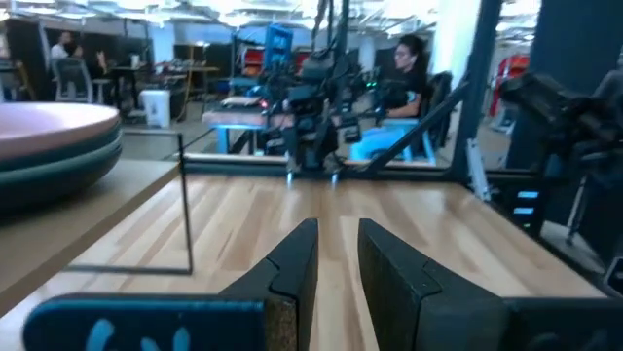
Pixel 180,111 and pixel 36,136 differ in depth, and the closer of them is pixel 36,136.
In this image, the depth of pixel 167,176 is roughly 12 in.
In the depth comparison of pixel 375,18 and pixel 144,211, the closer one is pixel 144,211.
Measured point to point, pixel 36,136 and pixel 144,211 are 16 in apart.
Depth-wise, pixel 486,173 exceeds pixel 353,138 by 8 in.
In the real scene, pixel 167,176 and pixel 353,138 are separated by 14 in, point to point.
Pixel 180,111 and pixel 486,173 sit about 164 in from each other.
